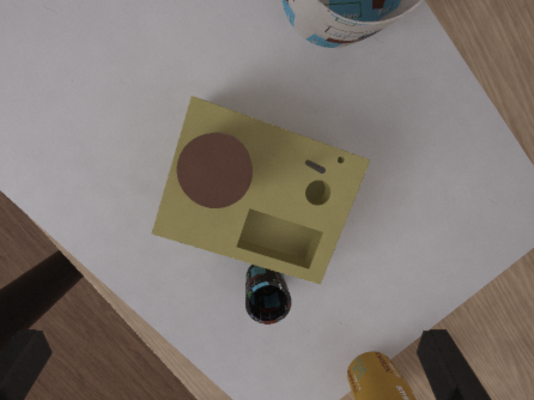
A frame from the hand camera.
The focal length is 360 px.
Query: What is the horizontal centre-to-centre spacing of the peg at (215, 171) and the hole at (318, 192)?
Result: Approximately 3.4 inches
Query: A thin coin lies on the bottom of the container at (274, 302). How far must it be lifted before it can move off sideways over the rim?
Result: Approximately 2.2 inches
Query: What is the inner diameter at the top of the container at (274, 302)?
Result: Approximately 1.5 inches
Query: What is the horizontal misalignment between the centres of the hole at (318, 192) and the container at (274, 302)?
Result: Approximately 4.5 inches
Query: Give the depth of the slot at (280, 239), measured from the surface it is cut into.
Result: Approximately 1.0 inches
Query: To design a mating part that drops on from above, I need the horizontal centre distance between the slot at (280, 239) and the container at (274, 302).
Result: Approximately 2.6 inches
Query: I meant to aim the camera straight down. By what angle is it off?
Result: Approximately 12°
